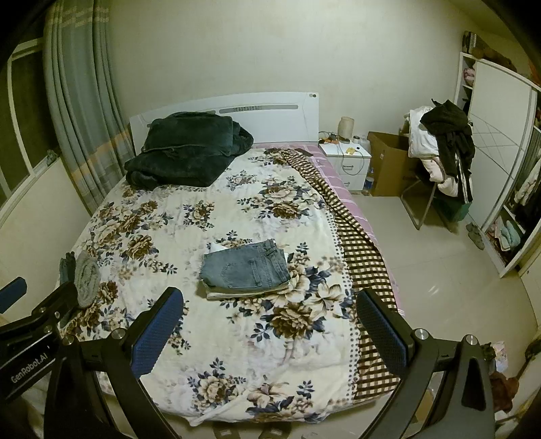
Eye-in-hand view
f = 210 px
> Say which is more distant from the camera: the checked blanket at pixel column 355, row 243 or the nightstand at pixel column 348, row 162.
nightstand
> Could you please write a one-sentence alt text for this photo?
A robot gripper faces a bedroom where clothes lie on a bed with a floral cover.
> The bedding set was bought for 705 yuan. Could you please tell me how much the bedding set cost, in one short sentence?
The bedding set cost 705 yuan.
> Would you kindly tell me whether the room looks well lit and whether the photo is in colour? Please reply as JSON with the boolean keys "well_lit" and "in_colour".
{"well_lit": true, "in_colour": true}
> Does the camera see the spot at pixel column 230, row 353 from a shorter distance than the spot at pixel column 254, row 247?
Yep.
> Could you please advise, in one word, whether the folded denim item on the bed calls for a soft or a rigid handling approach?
Soft
